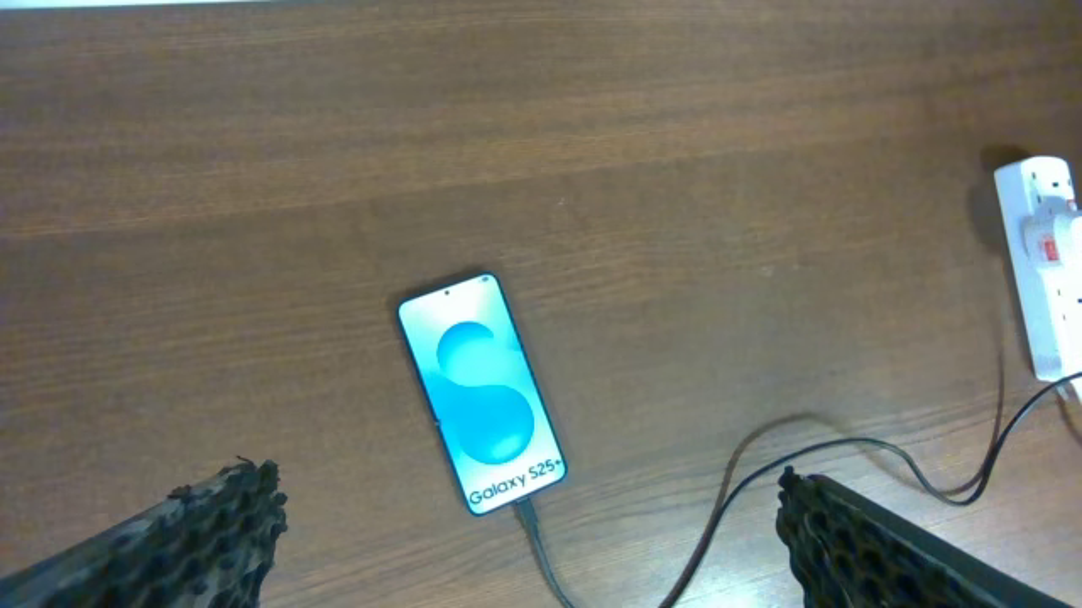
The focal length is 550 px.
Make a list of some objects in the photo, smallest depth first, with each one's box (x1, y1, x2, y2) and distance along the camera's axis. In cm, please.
- smartphone with blue screen: [399, 274, 566, 515], 38.4 cm
- white power strip: [994, 157, 1082, 382], 49.9 cm

